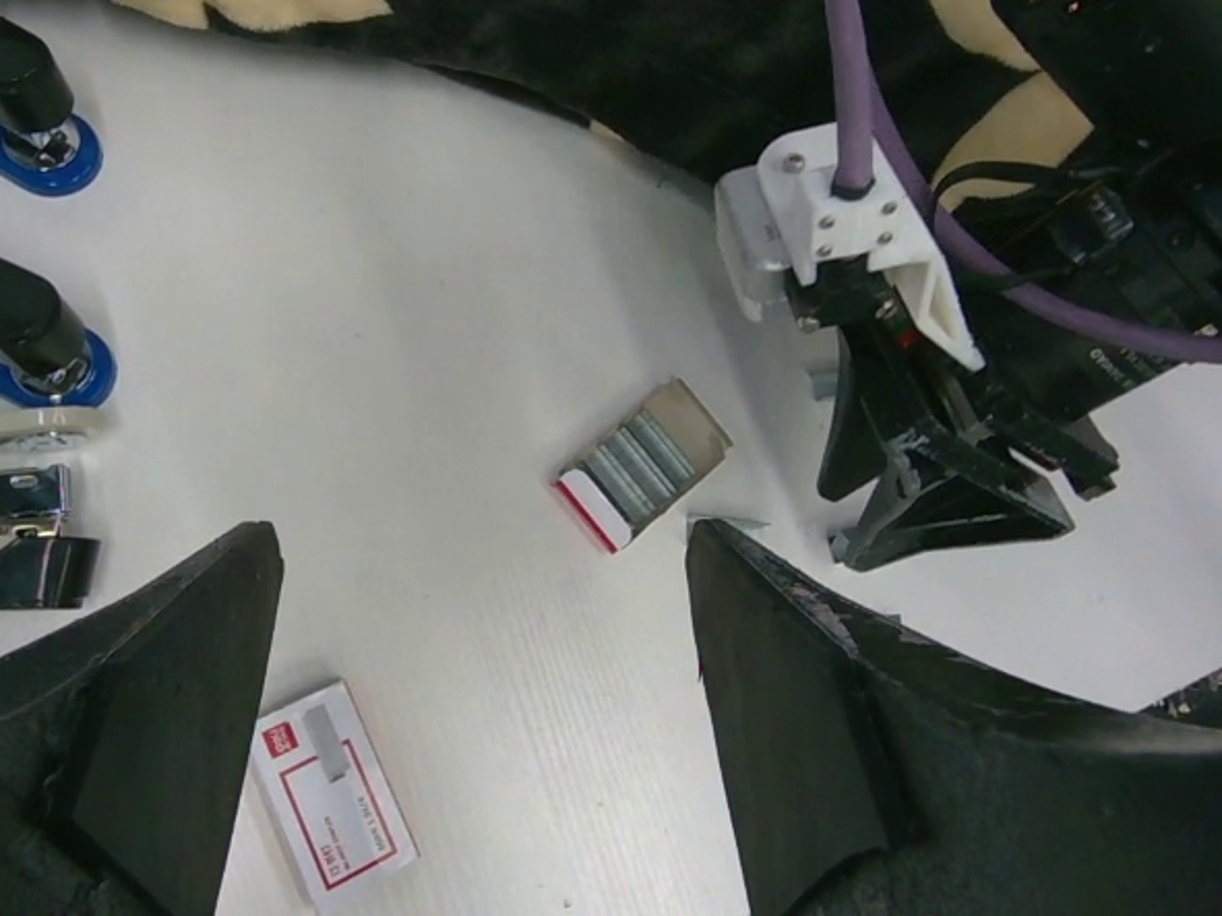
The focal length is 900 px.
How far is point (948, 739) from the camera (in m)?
0.07
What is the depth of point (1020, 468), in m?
0.28
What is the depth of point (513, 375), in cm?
38.3
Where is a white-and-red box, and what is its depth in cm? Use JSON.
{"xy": [317, 770], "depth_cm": 31.2}
